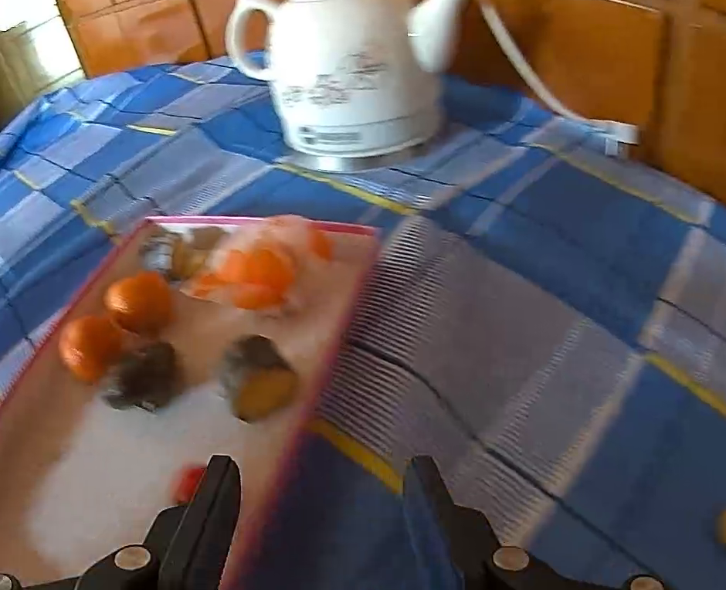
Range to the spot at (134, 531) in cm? 19.1 cm
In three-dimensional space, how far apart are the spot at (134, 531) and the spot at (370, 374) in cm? 14.4 cm
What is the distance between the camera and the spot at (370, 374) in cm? 23.7 cm
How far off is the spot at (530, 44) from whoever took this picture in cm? 41.0 cm
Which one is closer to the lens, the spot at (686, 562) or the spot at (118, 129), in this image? the spot at (686, 562)
